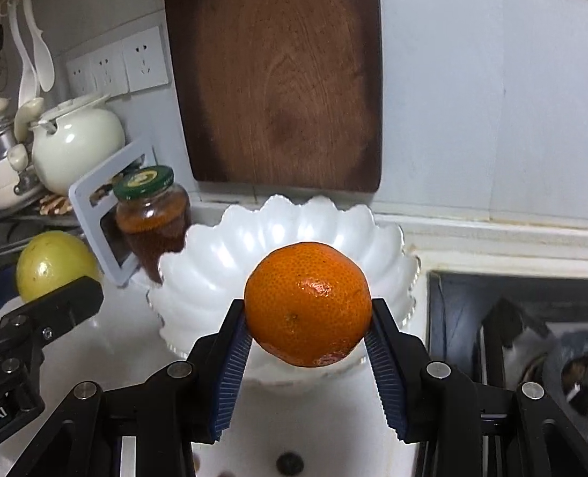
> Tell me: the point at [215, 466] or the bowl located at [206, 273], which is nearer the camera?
The point at [215, 466]
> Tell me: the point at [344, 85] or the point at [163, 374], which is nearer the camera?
The point at [163, 374]
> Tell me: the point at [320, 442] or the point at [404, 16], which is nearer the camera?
The point at [320, 442]
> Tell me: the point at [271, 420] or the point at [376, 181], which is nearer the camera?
The point at [271, 420]
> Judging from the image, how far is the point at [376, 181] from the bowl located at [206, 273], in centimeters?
Roughly 23.4 cm
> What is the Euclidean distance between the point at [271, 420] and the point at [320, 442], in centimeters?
Roughly 4.9 cm
